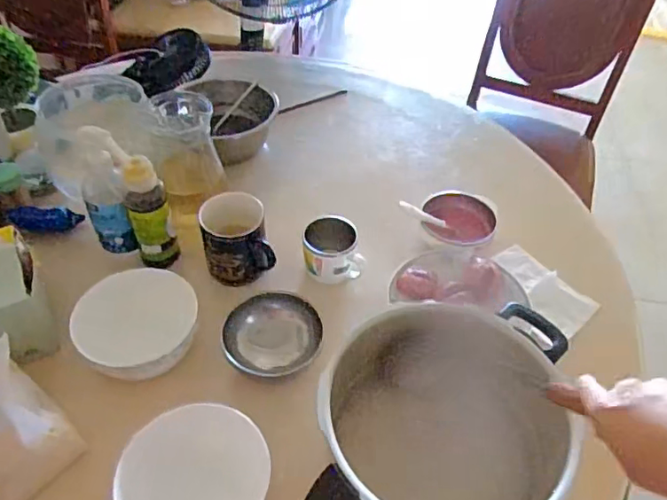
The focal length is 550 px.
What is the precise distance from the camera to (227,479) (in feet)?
1.739

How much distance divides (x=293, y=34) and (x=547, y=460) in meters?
2.025

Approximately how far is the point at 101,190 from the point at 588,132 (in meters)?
1.356

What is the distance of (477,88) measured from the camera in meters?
1.652

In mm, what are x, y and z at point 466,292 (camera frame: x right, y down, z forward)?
(190, 61, 775)

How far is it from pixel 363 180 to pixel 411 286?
269 mm

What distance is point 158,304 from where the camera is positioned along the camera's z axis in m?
0.671

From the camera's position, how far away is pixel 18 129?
2.850 feet

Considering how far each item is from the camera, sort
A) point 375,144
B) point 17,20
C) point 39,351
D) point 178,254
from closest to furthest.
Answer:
point 39,351 < point 178,254 < point 375,144 < point 17,20

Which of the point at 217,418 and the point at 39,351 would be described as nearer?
the point at 217,418

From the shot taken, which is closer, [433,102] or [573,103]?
[433,102]

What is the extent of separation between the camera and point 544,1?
4.771 feet

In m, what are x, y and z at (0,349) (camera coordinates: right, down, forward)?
(-0.340, 0.102, 0.556)

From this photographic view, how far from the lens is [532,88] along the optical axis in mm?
1558

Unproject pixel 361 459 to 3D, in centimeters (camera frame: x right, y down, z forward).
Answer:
(3.1, 23.4, 60.8)

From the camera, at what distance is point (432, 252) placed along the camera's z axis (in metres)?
0.826

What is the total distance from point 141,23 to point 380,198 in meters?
1.537

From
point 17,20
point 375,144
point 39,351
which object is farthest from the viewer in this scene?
point 17,20

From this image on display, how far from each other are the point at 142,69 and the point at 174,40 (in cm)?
8.4

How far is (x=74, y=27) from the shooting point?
1.523 m

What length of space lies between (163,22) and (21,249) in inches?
64.18

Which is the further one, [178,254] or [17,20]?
[17,20]

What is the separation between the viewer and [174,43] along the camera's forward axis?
1.064 metres
